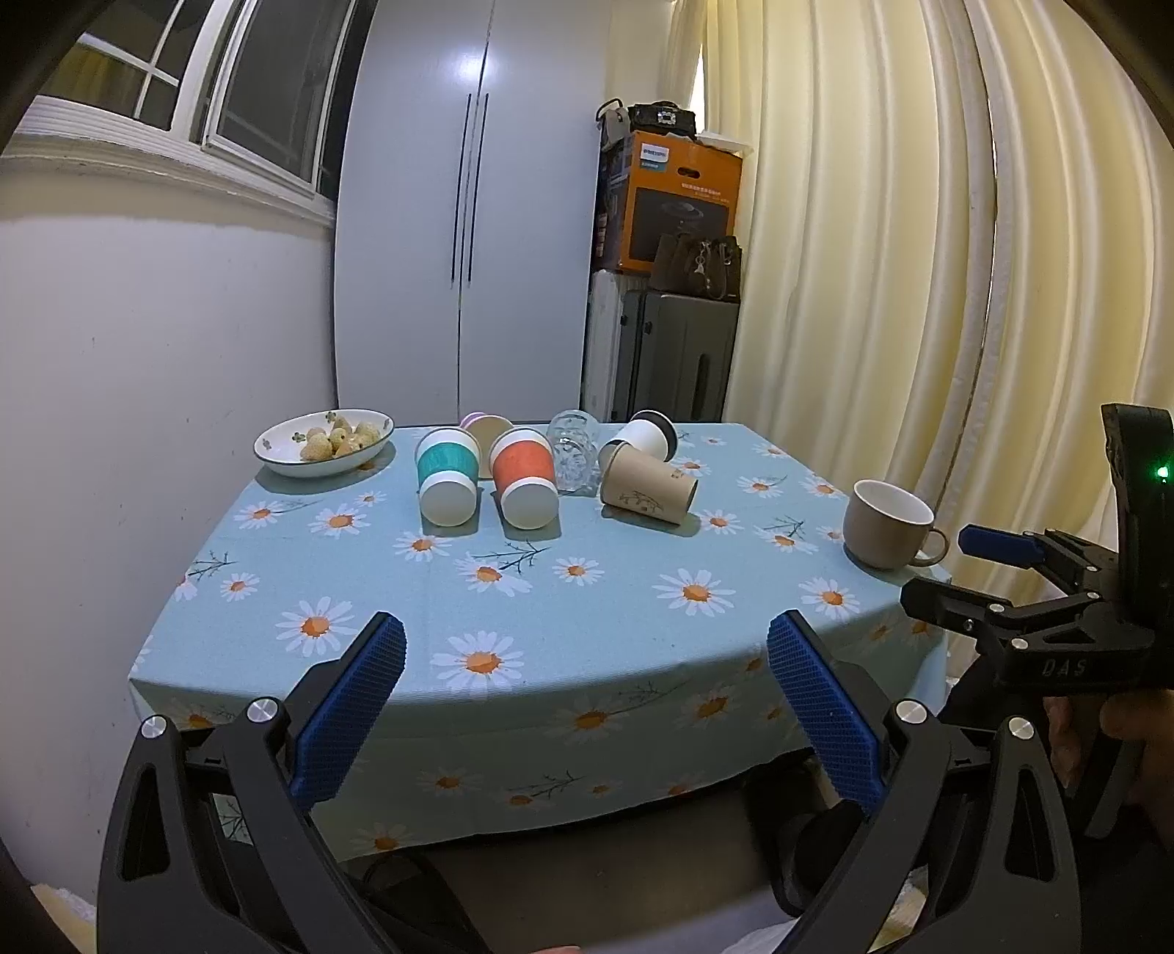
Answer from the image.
1. If you kept only the pixel columns with index below width / 2, would the beige mug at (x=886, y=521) still be visible?
A: yes B: no
B
2. Seen from the camera, does reaching the brown paper cup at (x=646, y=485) from its left put the hand between the beige mug and the brown paper cup?
A: yes B: no
B
